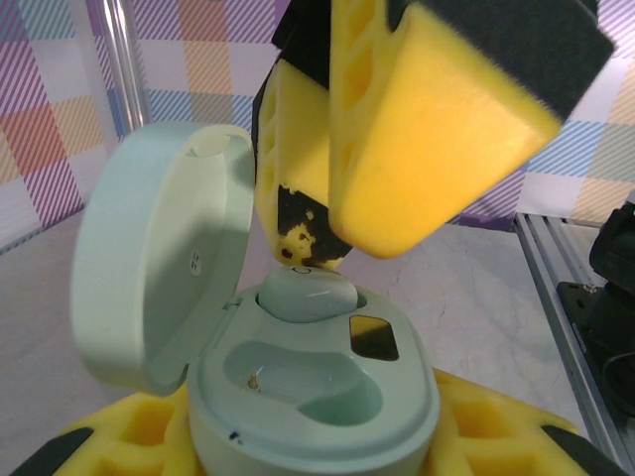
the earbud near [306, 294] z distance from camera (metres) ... 0.078
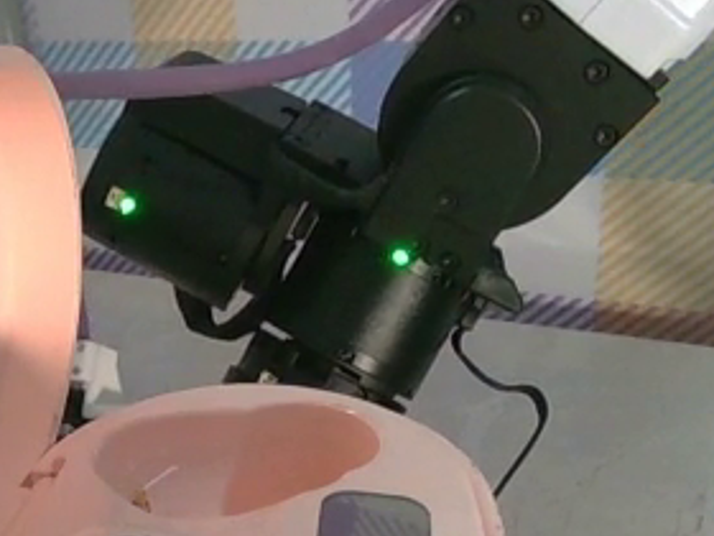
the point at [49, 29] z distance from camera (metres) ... 0.791
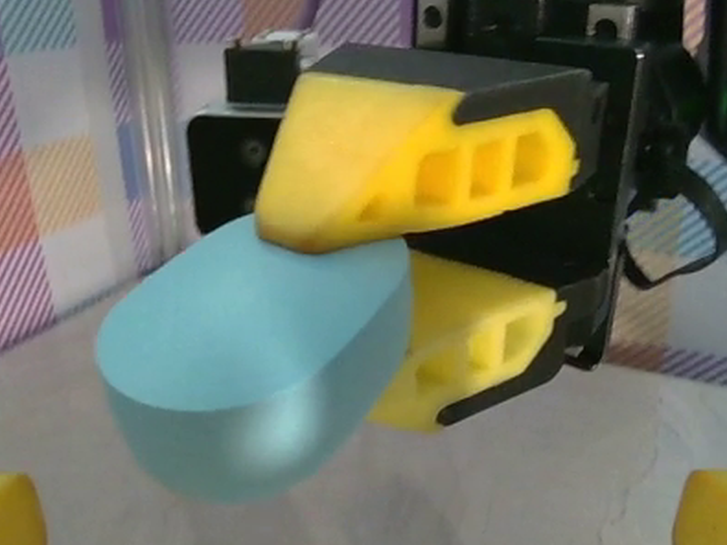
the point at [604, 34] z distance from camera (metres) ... 0.166
